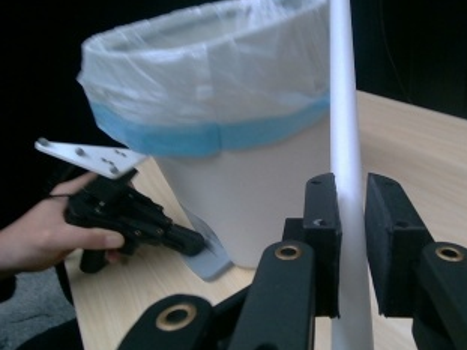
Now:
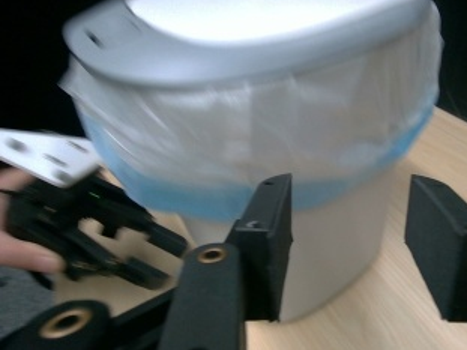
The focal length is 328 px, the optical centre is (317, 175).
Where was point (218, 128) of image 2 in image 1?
[189, 76]
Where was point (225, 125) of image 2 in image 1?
[194, 73]
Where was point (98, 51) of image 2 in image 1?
[102, 46]
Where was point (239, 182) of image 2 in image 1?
[209, 118]
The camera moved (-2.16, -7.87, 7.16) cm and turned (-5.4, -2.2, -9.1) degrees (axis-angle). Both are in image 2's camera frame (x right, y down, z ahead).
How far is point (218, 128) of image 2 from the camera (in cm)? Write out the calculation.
In image 1: (189, 76)
Lens distortion: small
With the camera's turn undone = (189, 76) rotated by (5.4, 2.2, 9.1) degrees = (219, 24)
Shift in y = 24 - 128 = -104 px
Pixels from centre = 24 - 175 = -151 px
Depth = (focal length * move down - pixels from centre * move ahead) / shift = (328 * (-7.87) - (-151) * 7.16) / (-104) = (-2581.36 - (-1081.16)) / (-104) = -1500.2 / (-104) = 14.4 cm
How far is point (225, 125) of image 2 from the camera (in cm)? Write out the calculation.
In image 1: (194, 73)
Lens distortion: small
With the camera's turn undone = (194, 73) rotated by (5.4, 2.2, 9.1) degrees = (224, 22)
Shift in y = 22 - 125 = -103 px
Pixels from centre = 22 - 175 = -153 px
Depth = (focal length * move down - pixels from centre * move ahead) / shift = (328 * (-7.87) - (-153) * 7.16) / (-103) = (-2581.36 - (-1095.48)) / (-103) = -1485.88 / (-103) = 14.4 cm
